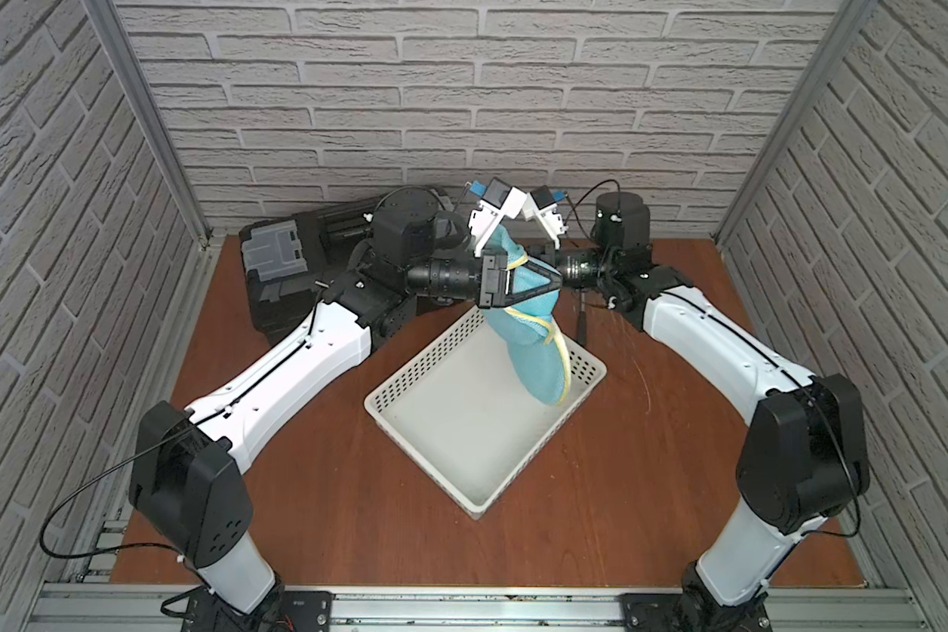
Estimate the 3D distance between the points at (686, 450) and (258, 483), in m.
0.713
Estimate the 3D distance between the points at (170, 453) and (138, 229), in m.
0.673
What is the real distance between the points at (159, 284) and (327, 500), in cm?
56.9
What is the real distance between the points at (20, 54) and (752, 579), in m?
1.092
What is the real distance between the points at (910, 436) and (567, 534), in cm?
50.5
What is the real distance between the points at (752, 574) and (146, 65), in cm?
116.1
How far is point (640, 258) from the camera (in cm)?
69.3
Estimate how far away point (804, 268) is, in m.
0.999
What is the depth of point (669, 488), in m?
0.879
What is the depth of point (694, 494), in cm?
87.0
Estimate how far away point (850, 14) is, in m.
0.863
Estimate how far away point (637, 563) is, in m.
0.810
